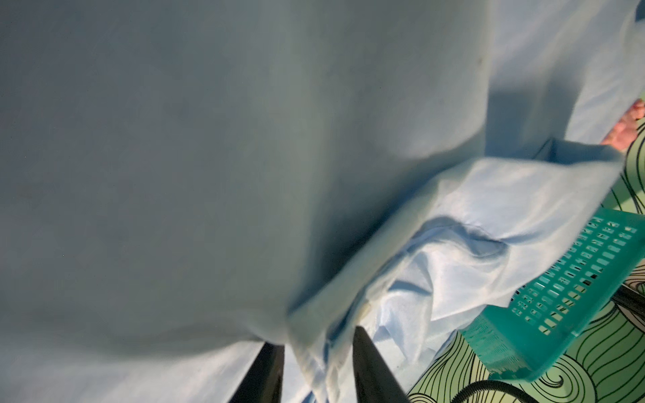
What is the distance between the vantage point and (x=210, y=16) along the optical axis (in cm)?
3.9

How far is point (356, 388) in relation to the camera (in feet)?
0.274

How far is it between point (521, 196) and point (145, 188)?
13.6cm

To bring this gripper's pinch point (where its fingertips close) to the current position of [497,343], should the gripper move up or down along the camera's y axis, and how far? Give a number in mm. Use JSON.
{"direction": "down", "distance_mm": 120}

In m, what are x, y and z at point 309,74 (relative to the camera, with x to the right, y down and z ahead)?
(-0.002, -0.028, 0.052)

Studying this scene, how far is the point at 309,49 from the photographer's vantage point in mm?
49

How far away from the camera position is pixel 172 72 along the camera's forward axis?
0.039 meters

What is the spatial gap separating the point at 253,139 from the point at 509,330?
373 millimetres

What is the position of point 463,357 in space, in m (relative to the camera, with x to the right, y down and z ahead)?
(0.374, 0.363, 0.579)

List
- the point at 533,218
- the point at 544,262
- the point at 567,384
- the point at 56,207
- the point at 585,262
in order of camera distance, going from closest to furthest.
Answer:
1. the point at 56,207
2. the point at 533,218
3. the point at 544,262
4. the point at 585,262
5. the point at 567,384

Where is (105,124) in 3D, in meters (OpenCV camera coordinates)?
(-0.036, -0.013, 0.038)

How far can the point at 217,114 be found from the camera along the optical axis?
47 millimetres

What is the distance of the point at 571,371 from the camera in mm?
496

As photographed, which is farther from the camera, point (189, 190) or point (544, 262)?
point (544, 262)

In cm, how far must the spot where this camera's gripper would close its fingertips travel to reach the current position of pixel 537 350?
30.9

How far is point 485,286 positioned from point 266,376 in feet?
0.425

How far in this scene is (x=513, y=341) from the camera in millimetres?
272

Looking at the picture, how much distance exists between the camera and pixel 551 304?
0.267 meters

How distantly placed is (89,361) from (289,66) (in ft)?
0.268

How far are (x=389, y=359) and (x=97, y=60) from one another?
255 mm

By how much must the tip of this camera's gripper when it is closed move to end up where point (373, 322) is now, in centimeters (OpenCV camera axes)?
(3.0, 0.6, 2.4)

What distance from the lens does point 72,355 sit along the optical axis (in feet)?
0.173

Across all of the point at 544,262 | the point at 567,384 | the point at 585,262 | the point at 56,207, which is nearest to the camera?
the point at 56,207

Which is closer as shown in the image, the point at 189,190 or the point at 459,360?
the point at 189,190

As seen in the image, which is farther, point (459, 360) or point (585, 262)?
point (459, 360)

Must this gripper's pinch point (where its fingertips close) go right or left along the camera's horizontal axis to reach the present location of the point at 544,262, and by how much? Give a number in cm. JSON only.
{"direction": "right", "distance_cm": 13.9}

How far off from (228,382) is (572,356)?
2.522 feet
